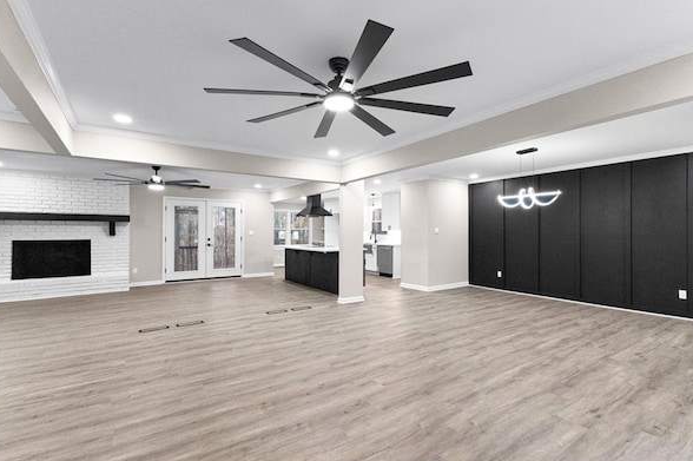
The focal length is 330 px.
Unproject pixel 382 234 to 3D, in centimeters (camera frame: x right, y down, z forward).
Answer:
(112, 11, 1021)

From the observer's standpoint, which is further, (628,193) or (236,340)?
(628,193)

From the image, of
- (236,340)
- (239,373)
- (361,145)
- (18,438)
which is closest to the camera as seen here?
(18,438)

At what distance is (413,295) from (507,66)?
4.95 meters

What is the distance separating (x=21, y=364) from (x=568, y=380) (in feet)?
17.4

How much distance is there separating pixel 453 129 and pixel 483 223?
175 inches

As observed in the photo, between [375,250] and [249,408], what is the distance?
7.72 meters

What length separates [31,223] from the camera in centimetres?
667

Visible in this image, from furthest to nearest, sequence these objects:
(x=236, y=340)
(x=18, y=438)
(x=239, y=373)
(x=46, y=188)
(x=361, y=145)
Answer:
(x=46, y=188), (x=361, y=145), (x=236, y=340), (x=239, y=373), (x=18, y=438)

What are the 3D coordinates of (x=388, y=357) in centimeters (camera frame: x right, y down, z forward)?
(44, 135, 347)

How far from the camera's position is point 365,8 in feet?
6.31

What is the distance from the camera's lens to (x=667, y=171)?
17.1 ft

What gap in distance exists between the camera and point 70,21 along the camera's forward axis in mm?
2029

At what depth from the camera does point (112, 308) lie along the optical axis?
5647 mm

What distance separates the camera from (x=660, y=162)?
5281 mm

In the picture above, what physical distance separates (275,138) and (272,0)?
2.66 meters

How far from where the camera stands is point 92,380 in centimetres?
295

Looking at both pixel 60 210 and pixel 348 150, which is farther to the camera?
pixel 60 210

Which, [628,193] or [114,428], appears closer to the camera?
[114,428]

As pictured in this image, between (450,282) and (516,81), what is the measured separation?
18.1ft

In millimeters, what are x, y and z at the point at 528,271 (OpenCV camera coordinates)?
(3863, 876, 6960)

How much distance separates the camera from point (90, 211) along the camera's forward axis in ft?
23.6

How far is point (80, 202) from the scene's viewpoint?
711 cm
